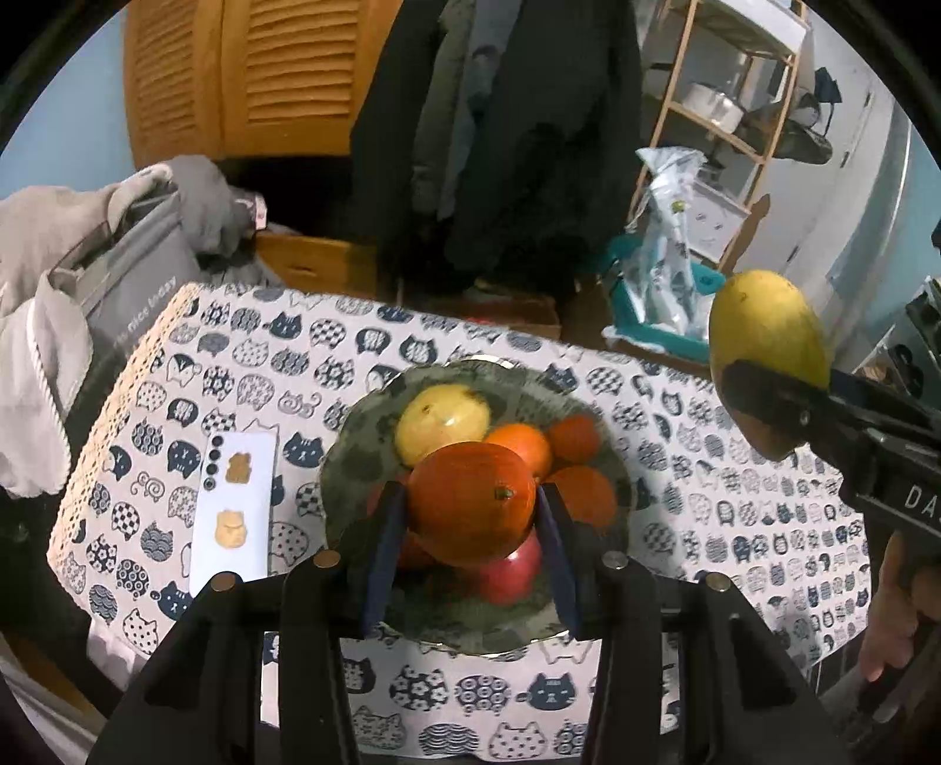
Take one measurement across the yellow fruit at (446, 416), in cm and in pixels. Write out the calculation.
Physical size ≈ 8.0 cm
Opposite edges: (395, 437), (485, 401)
Size in pixels = √((485 − 395)² + (437 − 401)²) = 97 px
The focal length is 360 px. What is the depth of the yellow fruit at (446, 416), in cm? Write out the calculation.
Depth = focal length × physical size ÷ size in pixels = 360 × 8.0 ÷ 97 = 29.7 cm
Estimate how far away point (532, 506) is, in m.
0.110
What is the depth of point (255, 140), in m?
0.505
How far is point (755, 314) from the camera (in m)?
0.103
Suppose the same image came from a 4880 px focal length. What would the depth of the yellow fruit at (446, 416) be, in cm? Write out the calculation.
Depth = focal length × physical size ÷ size in pixels = 4880 × 8.0 ÷ 97 = 402.5 cm
